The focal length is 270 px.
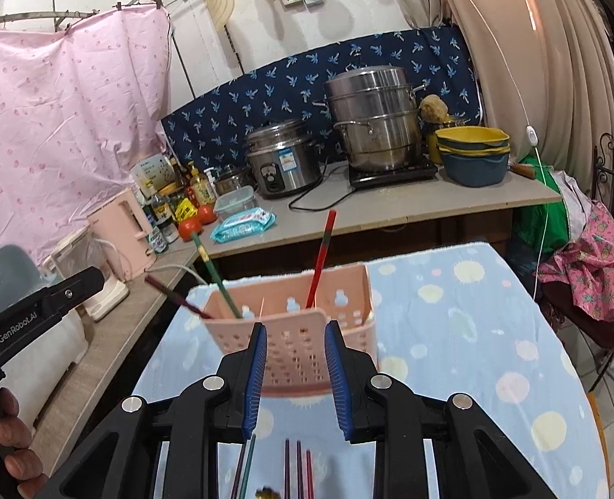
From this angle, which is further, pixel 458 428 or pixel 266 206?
pixel 266 206

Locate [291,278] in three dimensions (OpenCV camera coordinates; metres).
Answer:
(-0.017, 0.033, 0.309)

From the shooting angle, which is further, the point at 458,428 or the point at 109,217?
the point at 109,217

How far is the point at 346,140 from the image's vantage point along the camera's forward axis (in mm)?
799

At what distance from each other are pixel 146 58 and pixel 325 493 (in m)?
1.544

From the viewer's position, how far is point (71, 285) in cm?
11.8

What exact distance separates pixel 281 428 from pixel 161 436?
0.273 metres

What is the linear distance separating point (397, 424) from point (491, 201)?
702 mm

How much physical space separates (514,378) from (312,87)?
3.710 feet

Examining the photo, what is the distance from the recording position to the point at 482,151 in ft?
1.872

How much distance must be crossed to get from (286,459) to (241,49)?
1.429 m

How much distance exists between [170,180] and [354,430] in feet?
4.434

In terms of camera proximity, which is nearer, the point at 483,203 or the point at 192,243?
the point at 483,203

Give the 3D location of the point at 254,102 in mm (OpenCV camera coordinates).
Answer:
(-218, -639, 1044)

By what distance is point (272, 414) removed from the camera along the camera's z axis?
0.299m

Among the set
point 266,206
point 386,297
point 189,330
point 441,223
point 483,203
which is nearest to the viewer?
point 386,297

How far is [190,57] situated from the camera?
1022 mm

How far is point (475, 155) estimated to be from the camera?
58.4 cm

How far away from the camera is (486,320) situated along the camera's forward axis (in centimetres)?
32.8

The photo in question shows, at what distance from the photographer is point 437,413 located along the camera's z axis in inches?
2.58

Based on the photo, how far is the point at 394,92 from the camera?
66.3 centimetres

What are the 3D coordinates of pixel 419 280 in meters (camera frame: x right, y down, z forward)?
(0.197, 0.052, 0.449)

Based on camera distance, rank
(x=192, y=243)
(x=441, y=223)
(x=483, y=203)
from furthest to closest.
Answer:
1. (x=192, y=243)
2. (x=441, y=223)
3. (x=483, y=203)
